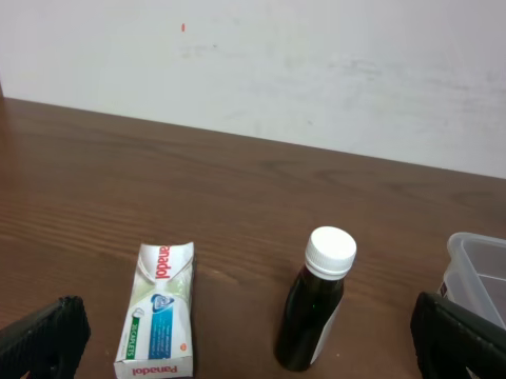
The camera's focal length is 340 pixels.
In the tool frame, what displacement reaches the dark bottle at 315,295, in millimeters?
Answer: 48 mm to the right, then 85 mm down, then 98 mm forward
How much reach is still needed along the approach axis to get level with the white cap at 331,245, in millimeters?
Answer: 106 mm
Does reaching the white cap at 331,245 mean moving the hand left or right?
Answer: right
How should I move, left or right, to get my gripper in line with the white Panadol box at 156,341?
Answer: left
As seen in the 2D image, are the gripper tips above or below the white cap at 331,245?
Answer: below
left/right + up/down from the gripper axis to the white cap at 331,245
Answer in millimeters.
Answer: 56 mm to the right, then 52 mm down
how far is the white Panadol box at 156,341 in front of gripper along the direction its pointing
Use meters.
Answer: 0.093 m
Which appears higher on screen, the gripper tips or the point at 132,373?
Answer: the gripper tips
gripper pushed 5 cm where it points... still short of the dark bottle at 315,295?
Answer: yes
